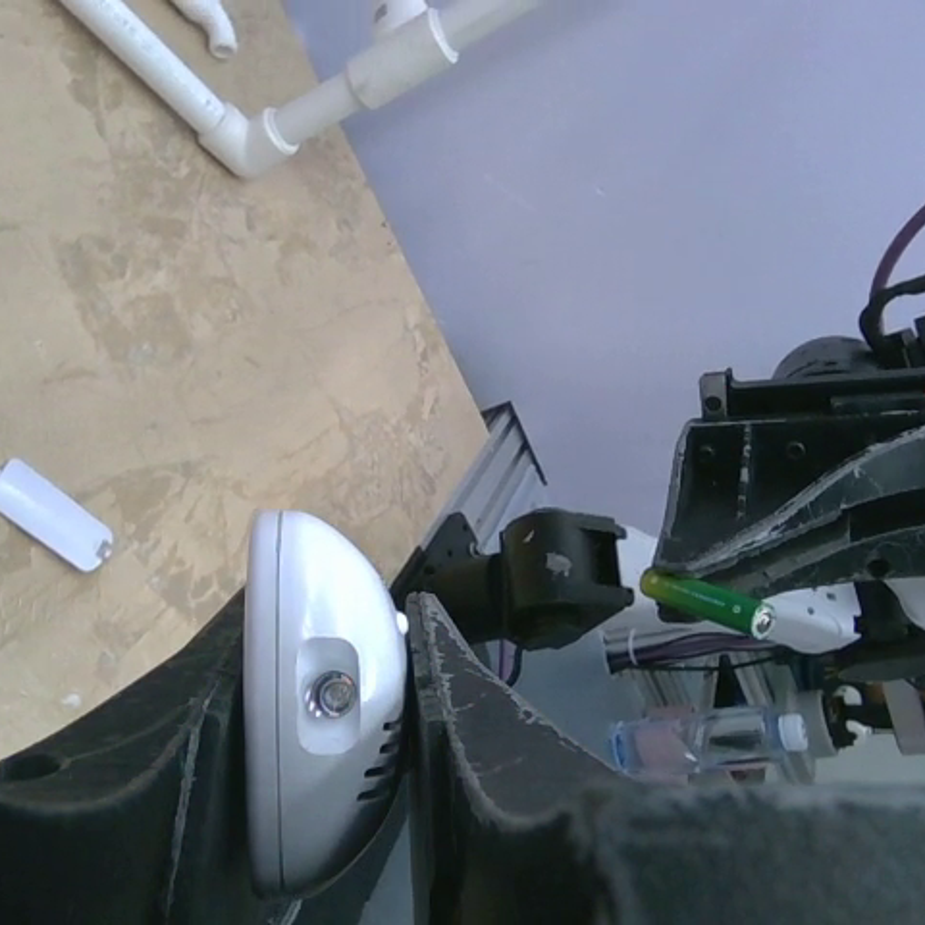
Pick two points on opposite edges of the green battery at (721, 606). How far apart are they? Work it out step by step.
Actual span ~ 3.9 cm
Endpoints: (643, 580), (772, 624)
Span in the image = sqrt((772 - 643)**2 + (624 - 580)**2) = 136 px
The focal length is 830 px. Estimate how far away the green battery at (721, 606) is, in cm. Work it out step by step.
Distance = focal length * actual span / span in the image = 830 * 3.9 / 136 = 23.8 cm
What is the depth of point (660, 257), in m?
0.750
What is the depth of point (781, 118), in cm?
67.2
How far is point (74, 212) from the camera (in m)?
0.449
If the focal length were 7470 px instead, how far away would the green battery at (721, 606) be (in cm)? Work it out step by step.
Distance = focal length * actual span / span in the image = 7470 * 3.9 / 136 = 214.2 cm
